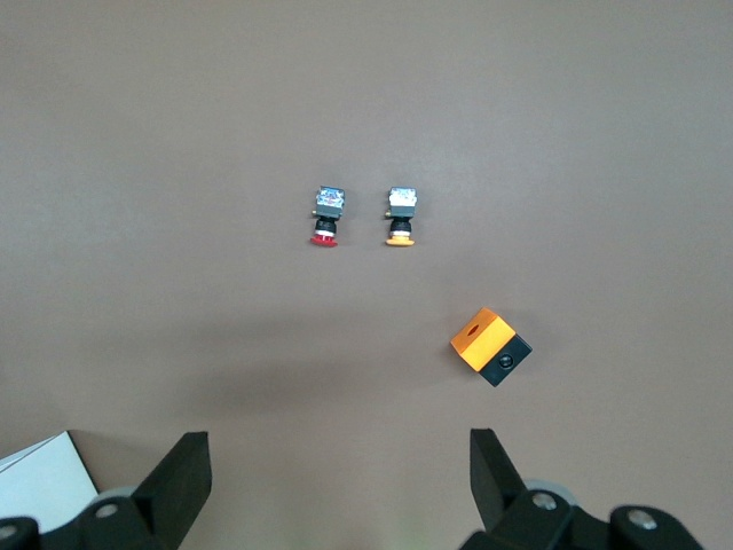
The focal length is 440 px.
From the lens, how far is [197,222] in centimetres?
63.0

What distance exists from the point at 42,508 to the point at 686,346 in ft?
2.986

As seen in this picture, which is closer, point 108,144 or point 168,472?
point 168,472

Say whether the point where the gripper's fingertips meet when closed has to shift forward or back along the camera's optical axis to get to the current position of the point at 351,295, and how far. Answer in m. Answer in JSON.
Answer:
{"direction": "forward", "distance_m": 0.476}

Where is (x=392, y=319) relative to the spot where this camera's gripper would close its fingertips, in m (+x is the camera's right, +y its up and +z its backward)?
(0.044, -0.001, -0.480)

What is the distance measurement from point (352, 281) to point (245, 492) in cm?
36.2

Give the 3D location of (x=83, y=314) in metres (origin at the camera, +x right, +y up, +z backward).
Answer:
(-0.419, -0.055, -0.643)

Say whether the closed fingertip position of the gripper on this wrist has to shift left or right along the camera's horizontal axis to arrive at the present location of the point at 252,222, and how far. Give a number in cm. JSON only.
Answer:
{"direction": "left", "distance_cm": 15.5}

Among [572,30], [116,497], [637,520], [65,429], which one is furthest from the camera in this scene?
[65,429]

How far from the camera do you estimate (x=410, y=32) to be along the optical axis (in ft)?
1.975

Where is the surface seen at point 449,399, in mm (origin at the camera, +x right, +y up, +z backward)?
(119, -181, -656)

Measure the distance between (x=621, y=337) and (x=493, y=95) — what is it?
39.5 cm

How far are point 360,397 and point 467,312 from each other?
0.201 metres

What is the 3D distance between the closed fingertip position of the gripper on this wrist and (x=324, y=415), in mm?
519

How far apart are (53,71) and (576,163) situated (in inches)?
29.17

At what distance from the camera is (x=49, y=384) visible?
0.653 meters

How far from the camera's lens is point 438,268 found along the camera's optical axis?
636 mm

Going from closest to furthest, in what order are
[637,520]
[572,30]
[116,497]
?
[637,520], [116,497], [572,30]

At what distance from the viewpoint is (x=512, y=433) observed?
0.661 meters

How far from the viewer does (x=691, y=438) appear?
25.98 inches

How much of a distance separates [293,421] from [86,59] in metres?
0.589

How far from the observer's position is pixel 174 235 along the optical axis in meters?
0.632

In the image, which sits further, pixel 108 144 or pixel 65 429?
pixel 65 429

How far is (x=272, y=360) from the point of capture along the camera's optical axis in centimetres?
64.9

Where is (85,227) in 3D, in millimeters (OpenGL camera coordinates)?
(-407, 71, -631)

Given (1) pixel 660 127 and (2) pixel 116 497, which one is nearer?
(2) pixel 116 497

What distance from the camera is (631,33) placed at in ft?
1.974
